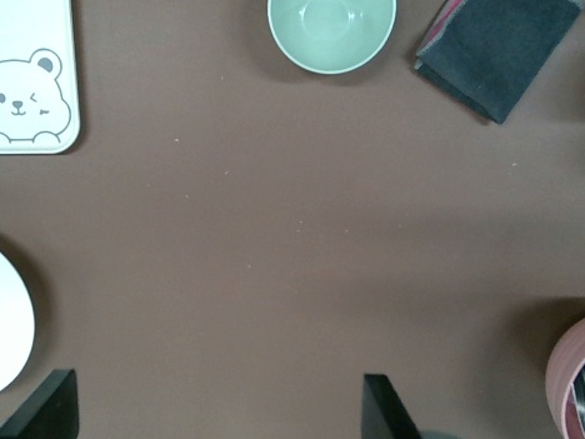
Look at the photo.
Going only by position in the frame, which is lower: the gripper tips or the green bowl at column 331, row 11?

The gripper tips.

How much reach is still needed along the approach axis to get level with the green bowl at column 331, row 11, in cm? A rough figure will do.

36 cm.

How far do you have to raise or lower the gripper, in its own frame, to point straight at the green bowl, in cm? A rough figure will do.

22 cm up.

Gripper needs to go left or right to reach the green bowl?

Right.

